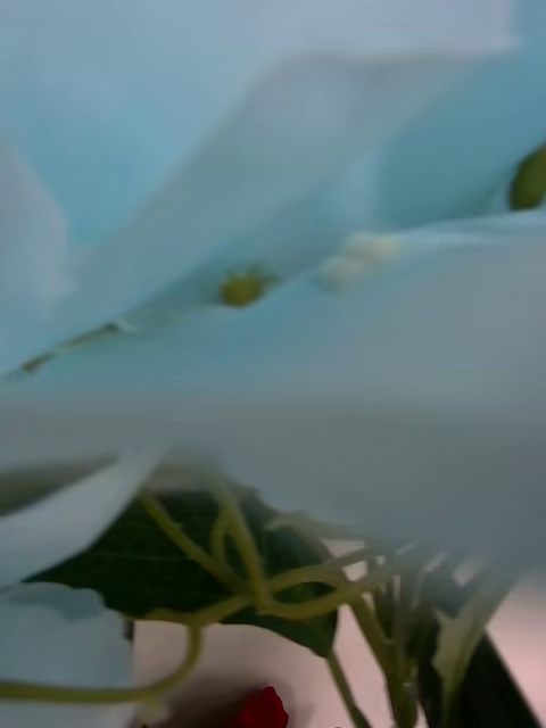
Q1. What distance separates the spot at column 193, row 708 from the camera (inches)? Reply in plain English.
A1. Relative to the camera, the spot at column 193, row 708 sits at a depth of 5.4 in.

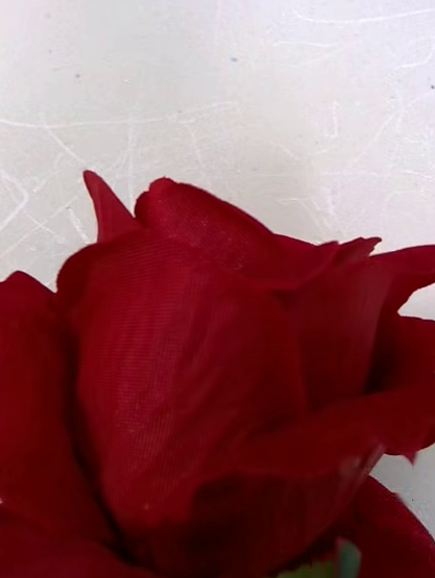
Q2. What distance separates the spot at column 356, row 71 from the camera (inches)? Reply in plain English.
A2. Relative to the camera, the spot at column 356, row 71 sits at a depth of 4.7 in.

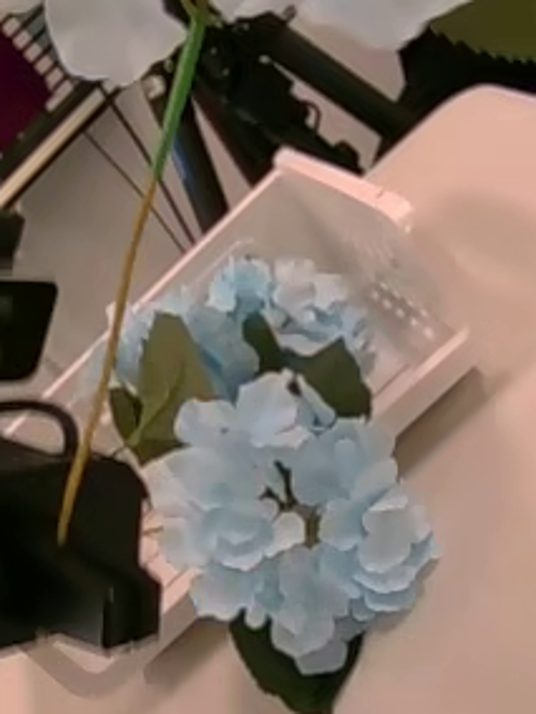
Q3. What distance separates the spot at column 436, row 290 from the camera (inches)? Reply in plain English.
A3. Relative to the camera, the spot at column 436, row 290 sits at a depth of 24.6 in.

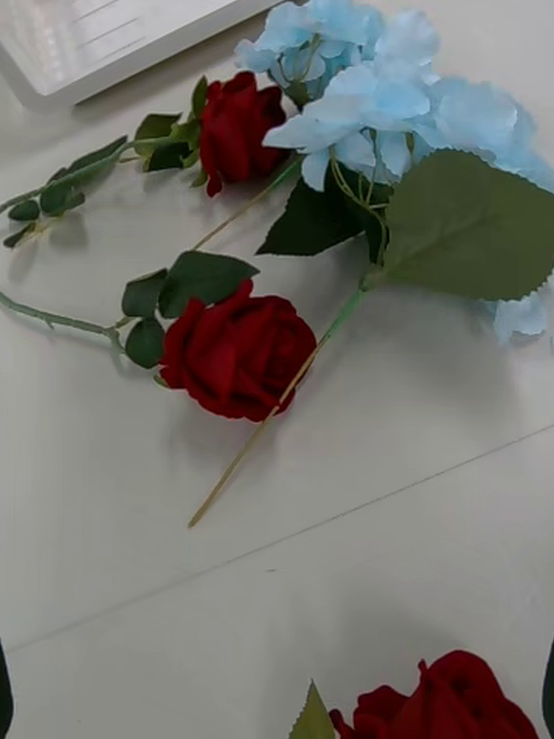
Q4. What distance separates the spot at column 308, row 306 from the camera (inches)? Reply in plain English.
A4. Relative to the camera, the spot at column 308, row 306 sits at a depth of 15.6 in.

